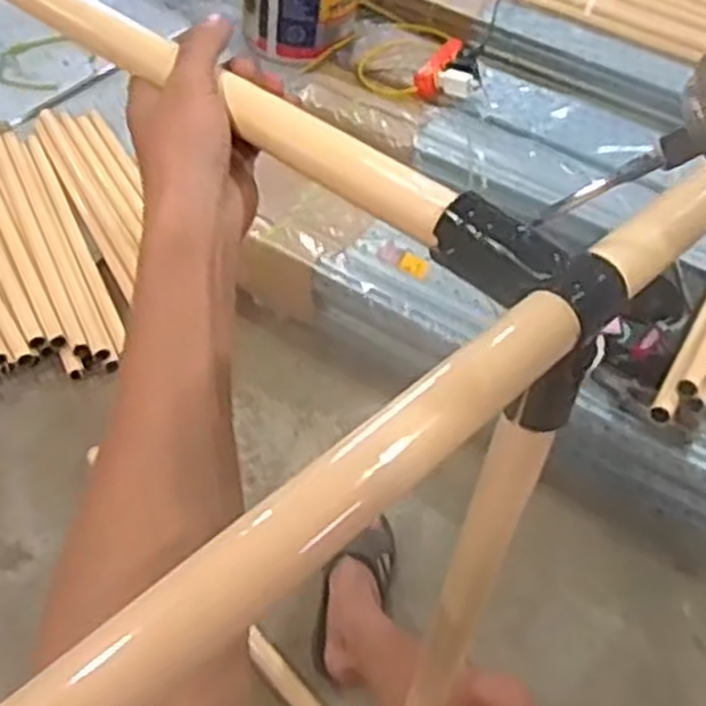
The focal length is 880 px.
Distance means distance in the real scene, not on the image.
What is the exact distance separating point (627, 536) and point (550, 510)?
132 millimetres

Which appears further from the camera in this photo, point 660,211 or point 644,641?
point 644,641

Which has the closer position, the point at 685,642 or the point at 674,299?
the point at 685,642

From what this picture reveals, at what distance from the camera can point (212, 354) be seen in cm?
39.8

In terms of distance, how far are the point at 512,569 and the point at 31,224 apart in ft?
3.177

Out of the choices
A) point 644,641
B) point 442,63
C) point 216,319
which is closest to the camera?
point 216,319

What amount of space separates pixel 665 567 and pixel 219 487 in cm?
107.0

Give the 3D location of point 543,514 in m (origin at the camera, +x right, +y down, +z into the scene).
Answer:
(0.262, 0.222, 1.248)

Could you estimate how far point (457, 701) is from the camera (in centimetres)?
67.8

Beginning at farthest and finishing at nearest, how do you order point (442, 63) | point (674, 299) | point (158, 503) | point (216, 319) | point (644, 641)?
point (442, 63) > point (674, 299) > point (644, 641) > point (216, 319) > point (158, 503)

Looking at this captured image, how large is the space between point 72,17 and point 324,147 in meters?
0.196

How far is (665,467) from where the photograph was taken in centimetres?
122.0

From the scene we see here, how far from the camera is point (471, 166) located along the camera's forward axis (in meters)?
1.557

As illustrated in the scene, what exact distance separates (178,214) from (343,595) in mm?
774

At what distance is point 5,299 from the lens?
54.10 inches

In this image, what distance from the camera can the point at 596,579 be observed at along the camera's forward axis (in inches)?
48.72

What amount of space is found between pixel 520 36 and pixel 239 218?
1772 millimetres

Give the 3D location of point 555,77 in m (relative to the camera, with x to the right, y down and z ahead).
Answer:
(0.466, -0.638, 2.044)

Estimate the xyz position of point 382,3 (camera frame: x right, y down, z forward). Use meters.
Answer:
(0.072, -0.856, 2.131)

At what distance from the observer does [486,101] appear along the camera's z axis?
1.801 metres

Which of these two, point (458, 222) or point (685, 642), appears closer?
point (458, 222)

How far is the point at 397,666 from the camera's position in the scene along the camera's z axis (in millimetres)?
991

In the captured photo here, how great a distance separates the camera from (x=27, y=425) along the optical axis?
4.277 feet
